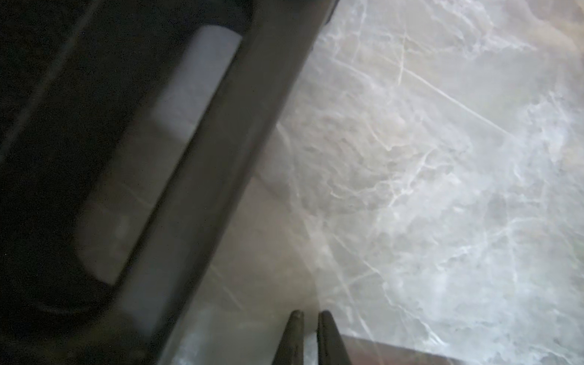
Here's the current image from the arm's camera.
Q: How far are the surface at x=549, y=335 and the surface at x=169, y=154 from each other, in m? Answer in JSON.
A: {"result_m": 0.192}
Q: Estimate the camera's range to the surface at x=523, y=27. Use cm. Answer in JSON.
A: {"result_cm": 12.2}
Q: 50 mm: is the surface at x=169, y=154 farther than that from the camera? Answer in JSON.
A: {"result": true}
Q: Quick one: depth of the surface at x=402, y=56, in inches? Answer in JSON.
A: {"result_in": 4.4}
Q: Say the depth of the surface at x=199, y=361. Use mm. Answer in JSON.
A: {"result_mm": 93}
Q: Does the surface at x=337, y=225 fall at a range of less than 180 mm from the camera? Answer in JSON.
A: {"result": true}
